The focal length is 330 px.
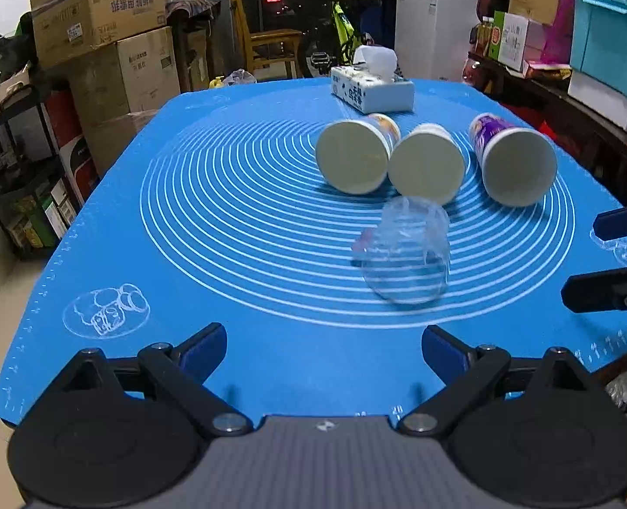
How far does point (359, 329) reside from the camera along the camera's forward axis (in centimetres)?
19.8

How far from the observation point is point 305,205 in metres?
0.29

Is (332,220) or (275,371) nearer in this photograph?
(275,371)

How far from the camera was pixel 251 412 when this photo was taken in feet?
0.53

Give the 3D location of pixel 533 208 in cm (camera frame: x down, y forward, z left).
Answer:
(-4.8, 28.3, -23.1)

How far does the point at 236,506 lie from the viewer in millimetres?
38

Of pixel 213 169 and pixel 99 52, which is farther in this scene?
pixel 99 52

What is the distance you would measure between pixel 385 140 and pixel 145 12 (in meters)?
1.12

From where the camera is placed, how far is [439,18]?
3.784ft

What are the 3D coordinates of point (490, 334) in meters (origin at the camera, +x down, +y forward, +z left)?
(0.053, 0.186, -0.115)

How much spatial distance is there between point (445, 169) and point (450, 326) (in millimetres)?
139

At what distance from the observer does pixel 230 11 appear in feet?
5.36

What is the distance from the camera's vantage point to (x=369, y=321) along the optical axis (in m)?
0.20

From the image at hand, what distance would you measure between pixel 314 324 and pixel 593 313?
221 mm

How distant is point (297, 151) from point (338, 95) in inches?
8.74

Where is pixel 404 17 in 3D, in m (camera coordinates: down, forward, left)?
(-1.423, 1.509, -0.528)

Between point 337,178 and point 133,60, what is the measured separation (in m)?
0.97

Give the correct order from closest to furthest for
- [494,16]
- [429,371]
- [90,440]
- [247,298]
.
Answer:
[90,440] < [429,371] < [247,298] < [494,16]

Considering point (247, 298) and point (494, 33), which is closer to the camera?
point (247, 298)

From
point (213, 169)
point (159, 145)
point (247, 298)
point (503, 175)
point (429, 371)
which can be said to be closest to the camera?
point (429, 371)

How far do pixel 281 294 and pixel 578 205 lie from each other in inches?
13.79

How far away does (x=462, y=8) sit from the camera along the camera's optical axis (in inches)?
42.51

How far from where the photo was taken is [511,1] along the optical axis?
0.79 meters
